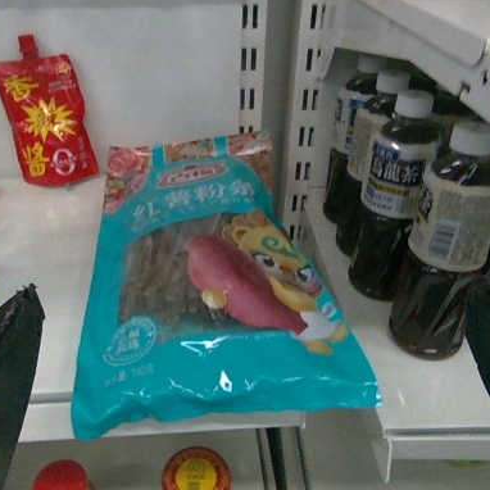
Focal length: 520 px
Prompt: Sweeping your eyes across from the left edge, would the red pouch be seen before or after the midpoint?
Response: before

Prompt: With x growing to the right, is centre_x minus the red pouch's x less than zero?
Response: no

